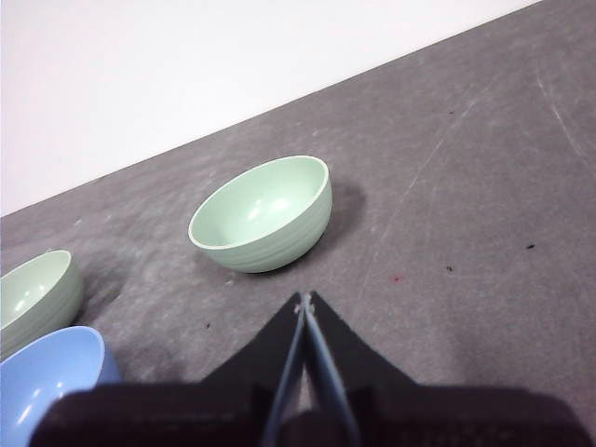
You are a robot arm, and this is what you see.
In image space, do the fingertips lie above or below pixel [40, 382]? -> In the picture, the fingertips are above pixel [40, 382].
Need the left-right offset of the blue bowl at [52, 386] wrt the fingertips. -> Roughly 7.7 inches to the left.
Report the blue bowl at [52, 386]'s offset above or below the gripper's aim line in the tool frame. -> A correction of 6.5 inches down.
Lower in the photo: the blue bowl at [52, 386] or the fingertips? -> In the photo, the blue bowl at [52, 386] appears lower than the fingertips.
